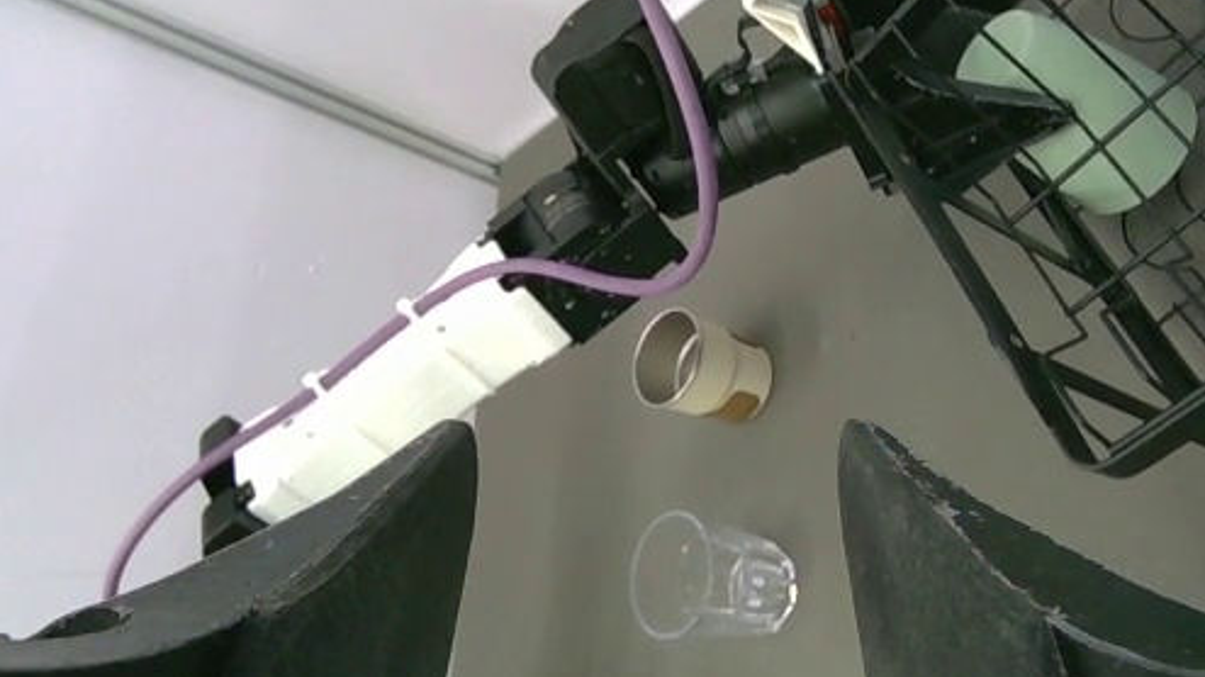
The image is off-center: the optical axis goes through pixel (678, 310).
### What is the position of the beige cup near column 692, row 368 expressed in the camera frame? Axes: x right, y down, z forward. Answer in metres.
(0.011, 0.047, 0.770)

